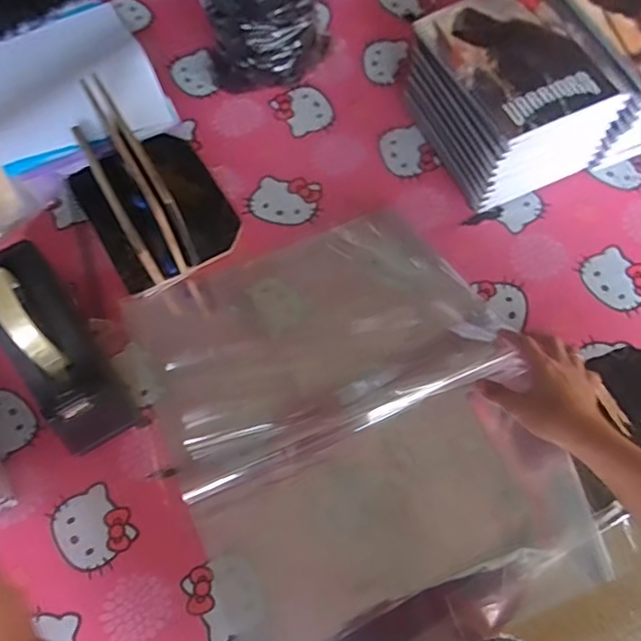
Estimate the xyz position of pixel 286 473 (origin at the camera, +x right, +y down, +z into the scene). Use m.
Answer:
(-0.035, 0.159, 0.557)

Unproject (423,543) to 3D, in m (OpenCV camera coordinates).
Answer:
(0.104, 0.226, 0.535)

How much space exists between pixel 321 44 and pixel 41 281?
51.2cm

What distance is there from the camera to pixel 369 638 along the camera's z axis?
51.0 centimetres

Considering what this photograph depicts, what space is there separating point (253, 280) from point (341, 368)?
14.8 centimetres

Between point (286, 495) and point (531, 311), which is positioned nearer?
point (286, 495)

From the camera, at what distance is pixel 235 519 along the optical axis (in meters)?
0.542

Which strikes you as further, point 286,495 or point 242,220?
point 242,220

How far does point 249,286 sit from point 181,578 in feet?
1.095

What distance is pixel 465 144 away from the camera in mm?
695

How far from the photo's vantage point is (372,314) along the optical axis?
67.6 centimetres

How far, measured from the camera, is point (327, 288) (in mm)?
686

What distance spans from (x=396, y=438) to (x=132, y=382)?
0.297 m

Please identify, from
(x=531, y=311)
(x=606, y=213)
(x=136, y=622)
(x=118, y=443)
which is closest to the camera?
(x=136, y=622)

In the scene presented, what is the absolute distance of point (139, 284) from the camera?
2.243 ft

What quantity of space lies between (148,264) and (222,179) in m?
0.169

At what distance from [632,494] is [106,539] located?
497 millimetres

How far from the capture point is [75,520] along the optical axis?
55.5 centimetres

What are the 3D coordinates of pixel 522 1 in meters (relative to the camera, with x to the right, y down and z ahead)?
(0.239, -0.369, 0.720)

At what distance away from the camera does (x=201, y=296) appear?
0.743m

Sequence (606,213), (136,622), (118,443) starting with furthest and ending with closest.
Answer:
(606,213) → (118,443) → (136,622)

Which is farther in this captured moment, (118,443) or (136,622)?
(118,443)

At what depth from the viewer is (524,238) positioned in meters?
0.702
